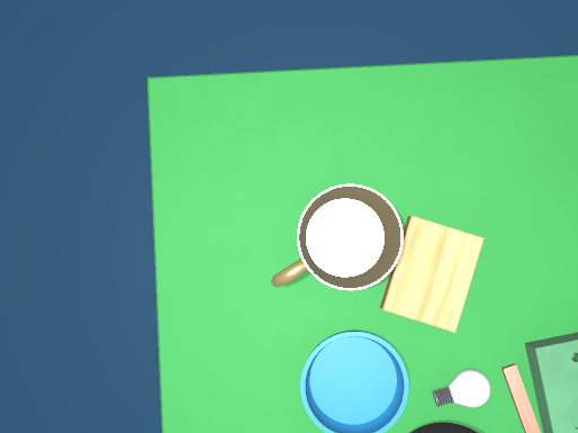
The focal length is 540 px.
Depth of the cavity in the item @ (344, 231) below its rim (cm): 8.0
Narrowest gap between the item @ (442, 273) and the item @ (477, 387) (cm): 3.3
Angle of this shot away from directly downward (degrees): 4
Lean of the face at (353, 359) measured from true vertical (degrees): 90
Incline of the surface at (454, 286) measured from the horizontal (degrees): 0
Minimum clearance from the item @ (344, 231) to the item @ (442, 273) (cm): 1.0
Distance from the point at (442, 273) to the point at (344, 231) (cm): 9.0
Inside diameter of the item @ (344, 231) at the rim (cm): 7.3
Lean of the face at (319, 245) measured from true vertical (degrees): 90
